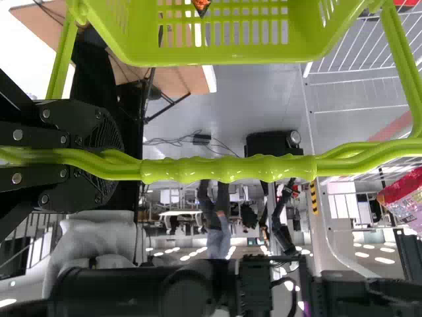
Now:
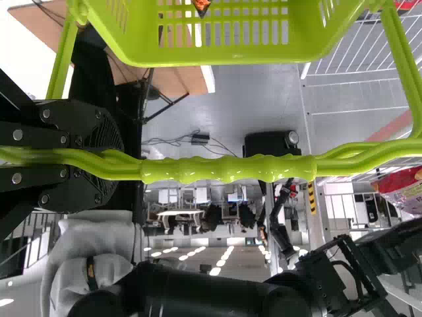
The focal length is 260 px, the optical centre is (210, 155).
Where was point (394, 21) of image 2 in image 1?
moved
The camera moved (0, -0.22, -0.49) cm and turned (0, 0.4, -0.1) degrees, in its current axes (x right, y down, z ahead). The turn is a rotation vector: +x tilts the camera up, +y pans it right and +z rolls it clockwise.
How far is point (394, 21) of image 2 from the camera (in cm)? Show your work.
In image 1: it moved, so can't triangulate
Depth by eye ≈ 21.3 cm
